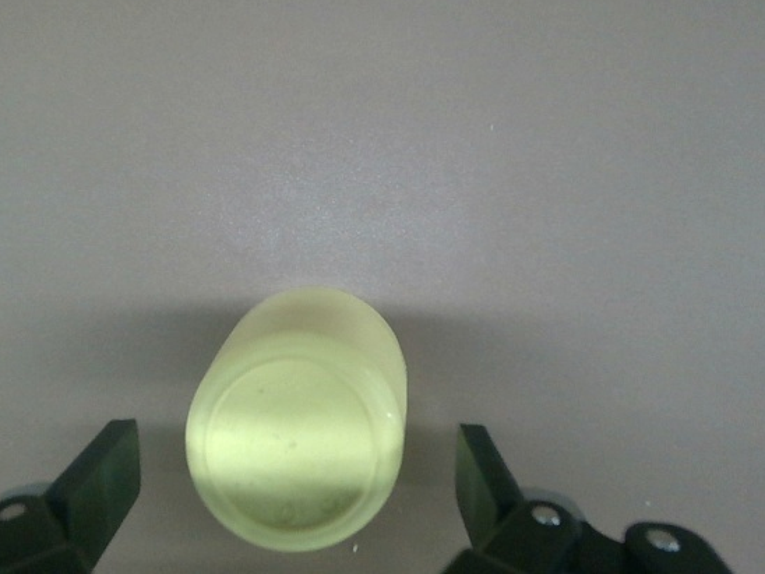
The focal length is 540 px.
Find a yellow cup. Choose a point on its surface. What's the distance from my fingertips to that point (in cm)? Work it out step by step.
Where the fingertips would meet: pixel (303, 437), depth: about 16.4 cm
Yellow cup: pixel (296, 426), depth: about 13.5 cm
Ahead = object depth - fingertip depth = 13.5 - 16.4 = -2.9 cm
Right of the fingertips: about 0.0 cm
Down from the fingertips: about -1.3 cm
Total distance = sqrt(ahead^2 + right^2 + down^2) = sqrt((-2.9)^2 + 0.0^2 + (-1.3)^2) = 3.2 cm
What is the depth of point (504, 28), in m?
0.227
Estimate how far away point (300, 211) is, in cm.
22.2
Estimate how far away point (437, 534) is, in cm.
21.2
